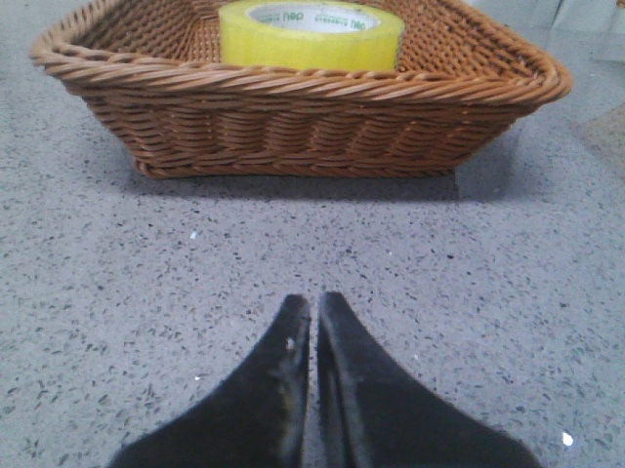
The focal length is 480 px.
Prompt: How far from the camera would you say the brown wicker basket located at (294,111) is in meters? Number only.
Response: 0.208

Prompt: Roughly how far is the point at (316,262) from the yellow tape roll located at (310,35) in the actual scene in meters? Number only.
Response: 0.123

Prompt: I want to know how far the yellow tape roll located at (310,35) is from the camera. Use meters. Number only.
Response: 0.251

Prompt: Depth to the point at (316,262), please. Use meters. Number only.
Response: 0.204

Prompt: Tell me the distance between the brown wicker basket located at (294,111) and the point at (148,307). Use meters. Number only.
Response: 0.099

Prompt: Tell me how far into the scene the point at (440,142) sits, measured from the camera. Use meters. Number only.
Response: 0.238

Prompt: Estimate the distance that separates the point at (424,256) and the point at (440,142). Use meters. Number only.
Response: 0.061

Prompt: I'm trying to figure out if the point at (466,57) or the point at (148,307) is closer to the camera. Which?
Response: point at (148,307)

